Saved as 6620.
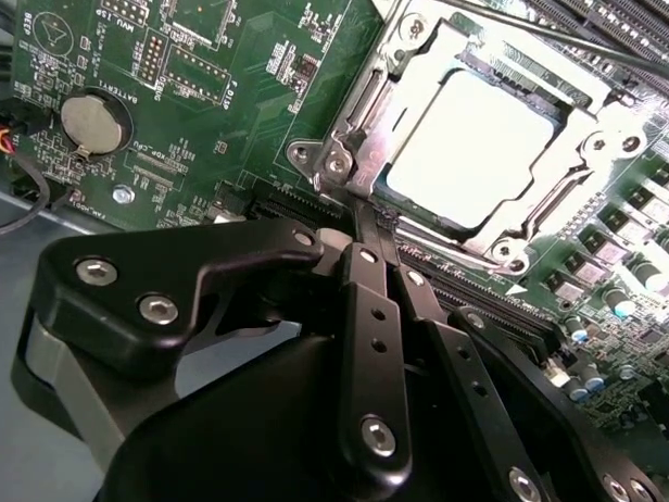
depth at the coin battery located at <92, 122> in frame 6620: 14.1 cm
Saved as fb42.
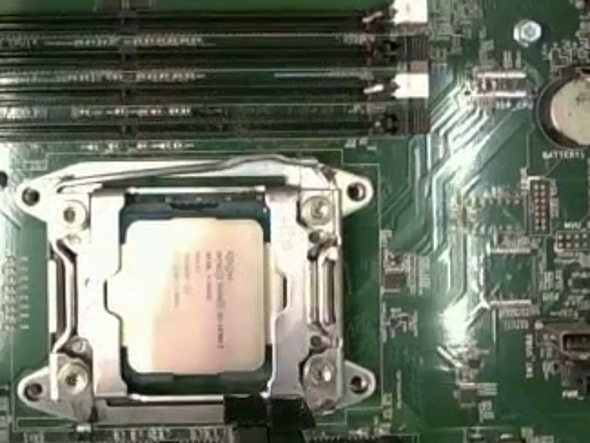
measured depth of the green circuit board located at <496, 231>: 22.0 cm
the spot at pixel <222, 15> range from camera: 20.1 cm
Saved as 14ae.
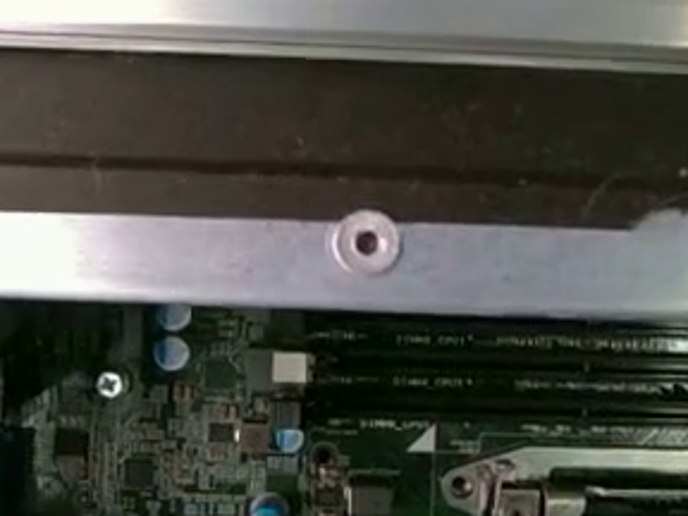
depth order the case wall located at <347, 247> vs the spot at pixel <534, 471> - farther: the spot at pixel <534, 471>
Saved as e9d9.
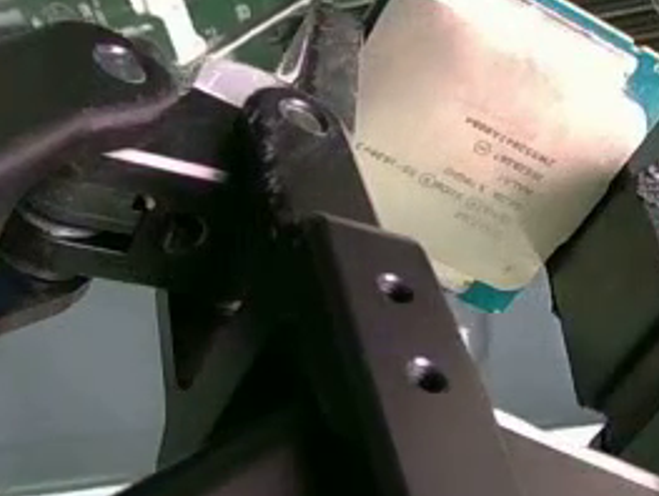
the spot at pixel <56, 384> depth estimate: 28.4 cm
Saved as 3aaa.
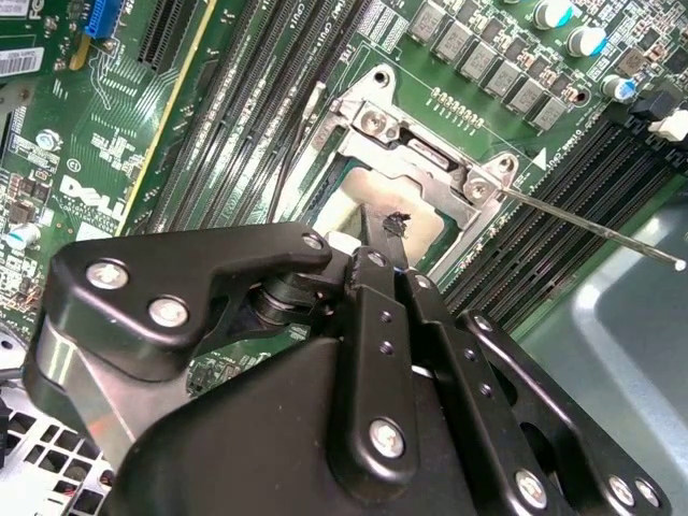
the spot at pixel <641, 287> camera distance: 16.2 cm
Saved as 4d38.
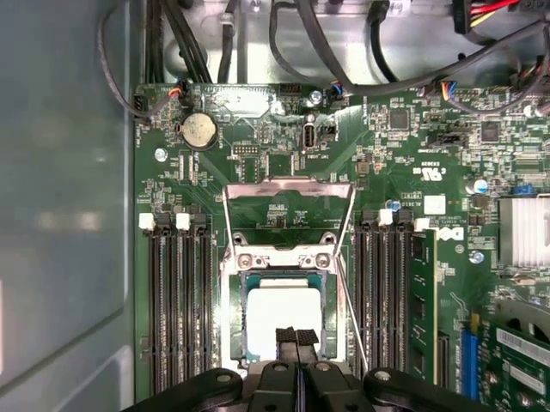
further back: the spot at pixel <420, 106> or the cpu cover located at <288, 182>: the spot at pixel <420, 106>
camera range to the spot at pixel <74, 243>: 14.7 cm
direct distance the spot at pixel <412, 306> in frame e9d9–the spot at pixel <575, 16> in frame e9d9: 6.8 cm
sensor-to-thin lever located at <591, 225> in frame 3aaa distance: 11.5 cm
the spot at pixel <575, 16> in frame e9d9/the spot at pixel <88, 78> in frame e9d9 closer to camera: the spot at pixel <88, 78> in frame e9d9
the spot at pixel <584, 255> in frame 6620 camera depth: 16.2 cm
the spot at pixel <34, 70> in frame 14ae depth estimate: 6.9 cm
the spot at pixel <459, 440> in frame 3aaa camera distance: 7.7 cm
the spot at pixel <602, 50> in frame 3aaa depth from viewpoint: 13.9 cm
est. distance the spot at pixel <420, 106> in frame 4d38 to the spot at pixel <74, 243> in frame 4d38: 20.6 cm
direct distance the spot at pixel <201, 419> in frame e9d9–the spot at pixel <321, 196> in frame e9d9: 2.5 cm
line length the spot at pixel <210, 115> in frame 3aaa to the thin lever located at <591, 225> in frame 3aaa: 12.5 cm
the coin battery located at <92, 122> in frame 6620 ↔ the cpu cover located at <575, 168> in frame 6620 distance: 16.2 cm
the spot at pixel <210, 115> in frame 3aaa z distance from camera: 14.8 cm
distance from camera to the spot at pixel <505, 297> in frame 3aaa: 18.4 cm
